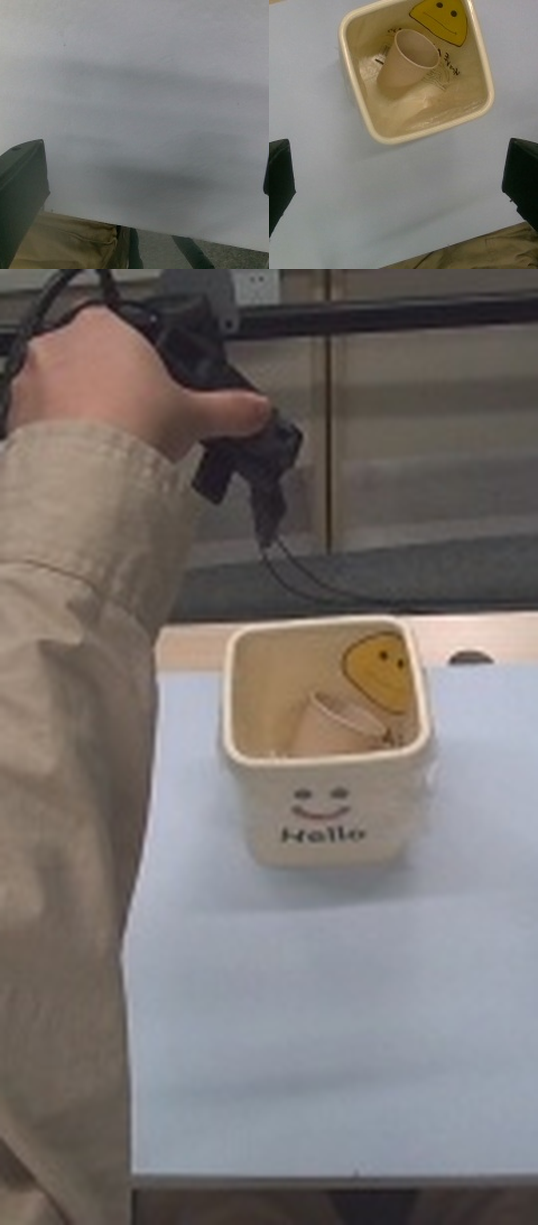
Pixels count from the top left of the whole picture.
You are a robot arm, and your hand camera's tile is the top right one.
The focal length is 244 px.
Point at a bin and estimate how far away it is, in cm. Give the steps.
Location: (357, 79)
Endpoints: (352, 82), (483, 45)
Apparent span = √((483 − 352)² + (82 − 45)²) = 136 px
Physical span ≈ 15.6 cm
Distance from the camera = focal length × physical span / apparent span = 244 × 15.6 / 136 = 28.0 cm
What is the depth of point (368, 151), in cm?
42.7
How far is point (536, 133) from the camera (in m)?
0.451
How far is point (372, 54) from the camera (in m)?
0.398
